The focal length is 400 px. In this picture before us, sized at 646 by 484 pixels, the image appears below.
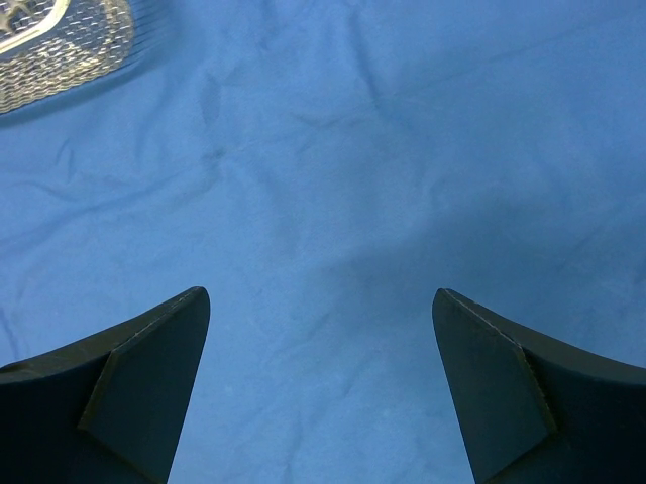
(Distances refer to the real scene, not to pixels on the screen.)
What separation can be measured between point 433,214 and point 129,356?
18.6 centimetres

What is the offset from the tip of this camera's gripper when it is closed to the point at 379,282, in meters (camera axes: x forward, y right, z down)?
(0.093, 0.038, 0.007)

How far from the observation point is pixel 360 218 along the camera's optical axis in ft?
0.793

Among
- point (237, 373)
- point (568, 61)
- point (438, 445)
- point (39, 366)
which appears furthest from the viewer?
point (237, 373)

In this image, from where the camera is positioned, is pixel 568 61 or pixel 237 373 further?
pixel 237 373

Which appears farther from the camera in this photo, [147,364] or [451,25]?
[451,25]

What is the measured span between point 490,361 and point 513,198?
0.156 metres

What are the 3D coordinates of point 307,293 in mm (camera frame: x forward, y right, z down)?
(250, -9, 33)

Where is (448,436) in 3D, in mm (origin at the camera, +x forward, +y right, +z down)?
(240, 78, 119)

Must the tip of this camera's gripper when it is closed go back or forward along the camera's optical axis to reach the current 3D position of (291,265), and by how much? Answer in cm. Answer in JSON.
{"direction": "forward", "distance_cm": 10.2}

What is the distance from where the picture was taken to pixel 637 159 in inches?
8.36

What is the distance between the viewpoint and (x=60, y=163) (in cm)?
27.6

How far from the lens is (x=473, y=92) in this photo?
0.226 meters

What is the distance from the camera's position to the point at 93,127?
270 millimetres

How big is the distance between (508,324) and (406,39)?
18.9 centimetres

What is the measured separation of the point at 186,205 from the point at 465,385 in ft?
0.680

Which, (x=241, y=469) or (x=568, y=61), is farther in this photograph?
(x=241, y=469)

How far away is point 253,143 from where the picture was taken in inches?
9.86

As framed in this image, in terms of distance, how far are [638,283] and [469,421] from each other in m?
0.173

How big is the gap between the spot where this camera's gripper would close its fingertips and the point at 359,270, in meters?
0.098

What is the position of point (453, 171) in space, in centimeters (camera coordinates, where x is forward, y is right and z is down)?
(23.0, 7.7, -4.0)

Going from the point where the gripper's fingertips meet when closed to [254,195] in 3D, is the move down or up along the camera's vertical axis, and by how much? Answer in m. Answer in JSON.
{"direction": "up", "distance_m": 0.048}

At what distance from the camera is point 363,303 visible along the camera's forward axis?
0.244 meters

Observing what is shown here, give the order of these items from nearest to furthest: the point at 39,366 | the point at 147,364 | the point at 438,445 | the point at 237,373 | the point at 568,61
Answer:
the point at 39,366 → the point at 147,364 → the point at 568,61 → the point at 438,445 → the point at 237,373

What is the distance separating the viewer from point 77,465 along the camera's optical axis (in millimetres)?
73

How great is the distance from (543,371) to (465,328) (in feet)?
0.132

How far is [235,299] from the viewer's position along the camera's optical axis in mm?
259
